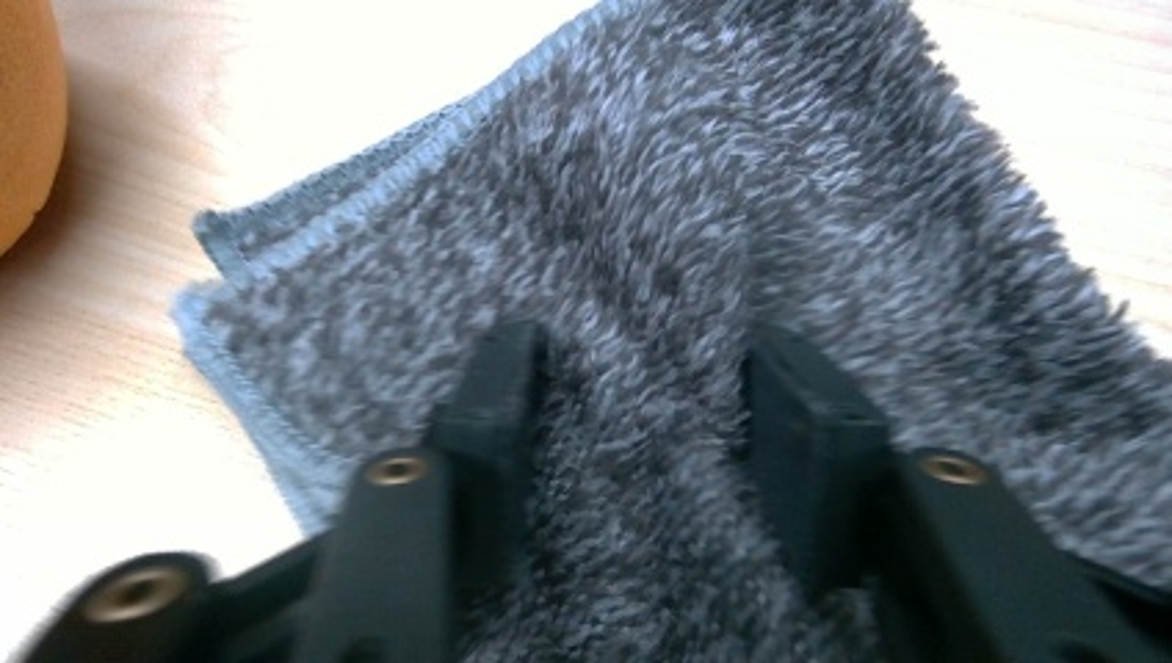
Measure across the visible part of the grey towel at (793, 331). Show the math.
Physical size ≈ 14.5 cm
Opposite edges: (181, 331), (1134, 331)
Size in pixels = 1134 - 181 = 953 px
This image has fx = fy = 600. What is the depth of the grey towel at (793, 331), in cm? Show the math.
Depth = focal length · physical size / size in pixels = 600 · 14.5 / 953 = 9.1 cm
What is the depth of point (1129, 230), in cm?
12.5
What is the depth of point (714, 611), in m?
0.080
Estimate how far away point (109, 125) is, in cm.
14.3
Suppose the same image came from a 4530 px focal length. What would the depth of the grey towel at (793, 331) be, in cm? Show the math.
Depth = focal length · physical size / size in pixels = 4530 · 14.5 / 953 = 68.9 cm
